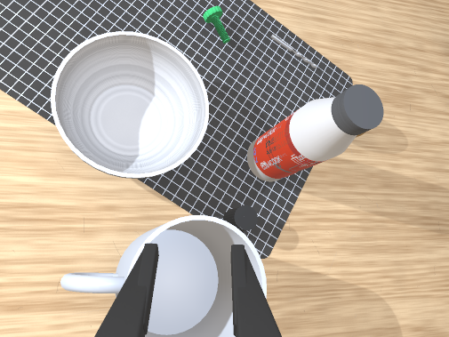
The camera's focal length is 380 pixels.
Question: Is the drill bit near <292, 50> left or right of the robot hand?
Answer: Right

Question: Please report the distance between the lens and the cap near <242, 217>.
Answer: 31.0 cm

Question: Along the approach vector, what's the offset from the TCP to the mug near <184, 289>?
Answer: 8.9 cm

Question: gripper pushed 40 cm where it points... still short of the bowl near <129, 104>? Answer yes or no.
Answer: No

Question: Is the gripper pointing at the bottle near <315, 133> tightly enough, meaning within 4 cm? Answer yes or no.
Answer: No

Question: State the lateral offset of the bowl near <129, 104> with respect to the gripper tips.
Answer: Left 6.7 cm

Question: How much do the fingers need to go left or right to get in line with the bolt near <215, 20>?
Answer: Right 0.7 cm

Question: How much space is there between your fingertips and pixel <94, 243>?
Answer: 18.1 cm

